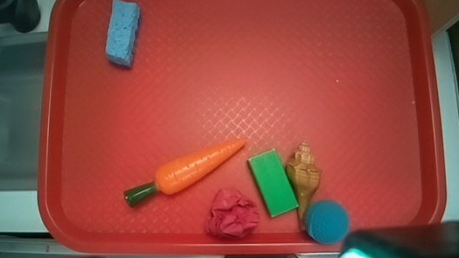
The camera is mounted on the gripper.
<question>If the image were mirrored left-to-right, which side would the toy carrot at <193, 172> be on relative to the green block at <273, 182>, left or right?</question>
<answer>right</answer>
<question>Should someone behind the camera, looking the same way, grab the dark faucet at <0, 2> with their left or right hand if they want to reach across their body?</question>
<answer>right</answer>
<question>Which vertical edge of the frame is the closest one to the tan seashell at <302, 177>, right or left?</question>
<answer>right</answer>
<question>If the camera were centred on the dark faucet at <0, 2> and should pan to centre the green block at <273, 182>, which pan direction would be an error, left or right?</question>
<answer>left</answer>
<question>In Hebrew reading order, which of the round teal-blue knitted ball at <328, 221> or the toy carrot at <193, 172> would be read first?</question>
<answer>the round teal-blue knitted ball</answer>
